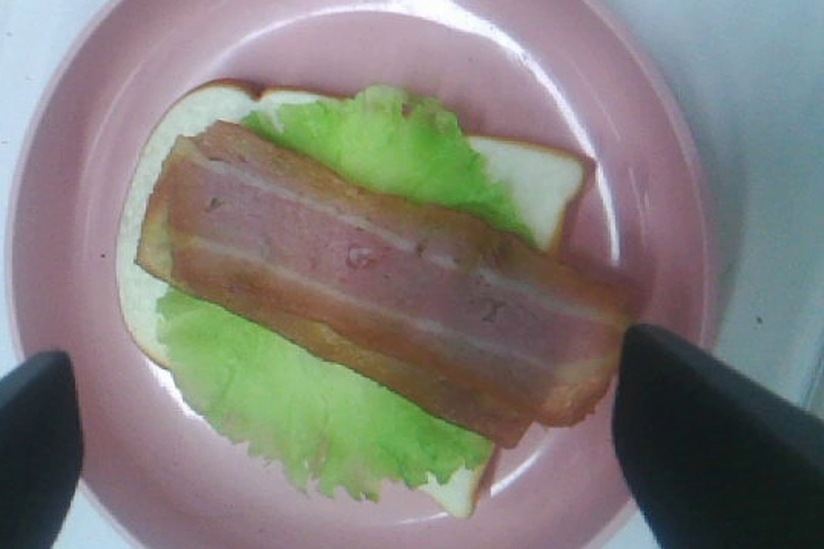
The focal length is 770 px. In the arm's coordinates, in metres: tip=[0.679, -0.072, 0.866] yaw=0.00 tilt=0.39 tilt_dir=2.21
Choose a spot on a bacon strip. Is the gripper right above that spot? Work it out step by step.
Bacon strip: at (444, 307)
Going straight down, the gripper lands at: (407, 288)
Offset right in the image ≈ 0.010 m
Offset up in the image ≈ -0.005 m
Image right, in the arm's axes = (cos(yaw), sin(yaw)) = (cos(0.00), sin(0.00)) = (1.000, 0.000)
Image up, in the arm's axes = (-sin(yaw), cos(yaw)) = (0.000, 1.000)
Move = offset right × image right + offset up × image up = 0.010 × (1.000, 0.000) + (-0.005) × (0.000, 1.000) = (0.010, -0.005) m
New position = tip + move = (0.679, -0.072) + (0.010, -0.005) = (0.689, -0.077) m
Distance to move = √(0.010² + (-0.005)²) = 0.011 m
Lined up (within 0.02 m)? 0.011 < 0.02, so yes
